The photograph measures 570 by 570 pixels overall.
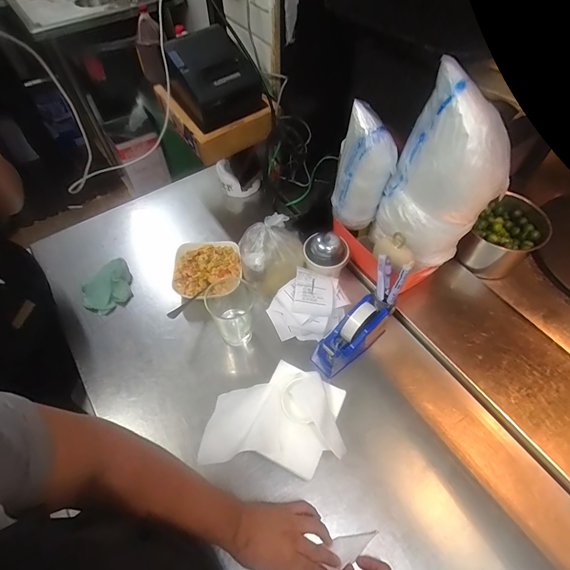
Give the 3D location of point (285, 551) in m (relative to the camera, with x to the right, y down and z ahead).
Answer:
(0.001, 0.361, 0.484)

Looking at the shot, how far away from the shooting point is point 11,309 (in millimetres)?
667

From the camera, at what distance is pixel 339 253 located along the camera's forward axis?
75.3 centimetres

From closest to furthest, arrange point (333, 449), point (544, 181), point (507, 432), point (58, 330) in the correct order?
point (333, 449)
point (507, 432)
point (58, 330)
point (544, 181)

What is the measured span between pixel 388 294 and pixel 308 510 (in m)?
0.40

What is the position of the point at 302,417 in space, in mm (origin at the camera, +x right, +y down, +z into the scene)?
(28, 215, 577)

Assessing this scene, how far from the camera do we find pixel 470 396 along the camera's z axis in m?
0.67

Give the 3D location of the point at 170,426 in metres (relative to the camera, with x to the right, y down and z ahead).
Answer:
(-0.207, 0.256, 0.644)

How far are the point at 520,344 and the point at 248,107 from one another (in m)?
0.73

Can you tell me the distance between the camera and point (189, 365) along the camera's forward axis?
2.327ft

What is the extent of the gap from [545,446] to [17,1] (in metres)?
2.52

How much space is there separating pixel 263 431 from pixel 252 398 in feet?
0.20

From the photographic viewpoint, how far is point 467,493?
1.940 ft

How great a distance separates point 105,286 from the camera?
781 mm

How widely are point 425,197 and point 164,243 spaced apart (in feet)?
2.05

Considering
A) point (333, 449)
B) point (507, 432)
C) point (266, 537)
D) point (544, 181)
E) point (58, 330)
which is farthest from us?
point (544, 181)

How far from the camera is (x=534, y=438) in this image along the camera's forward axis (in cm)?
61.7

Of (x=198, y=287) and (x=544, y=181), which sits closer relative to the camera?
(x=198, y=287)

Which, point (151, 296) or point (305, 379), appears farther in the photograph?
point (151, 296)

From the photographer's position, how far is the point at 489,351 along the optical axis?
70.3 centimetres

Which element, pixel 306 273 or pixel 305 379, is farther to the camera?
pixel 306 273

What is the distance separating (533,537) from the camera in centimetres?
55.5

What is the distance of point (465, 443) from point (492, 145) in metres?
0.49
